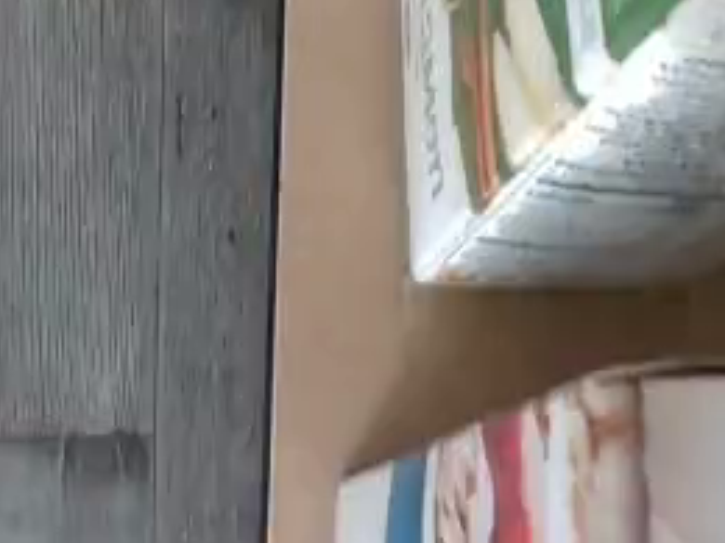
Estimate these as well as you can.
closest to lens, the spot at [439, 394] or the spot at [121, 410] = The spot at [439, 394].
farther of the spot at [238, 288] and the spot at [575, 355] = The spot at [238, 288].
the spot at [352, 246] camera range = 37.6 centimeters.
the spot at [414, 148] camera distance = 35.8 centimeters.
measured depth of the spot at [146, 154] = 45.7 centimeters.
3D distance between the spot at [414, 148] and the spot at [121, 410] = 12.8 centimeters.
3D dist the spot at [238, 288] to the spot at [146, 154] = 4.4 centimeters.
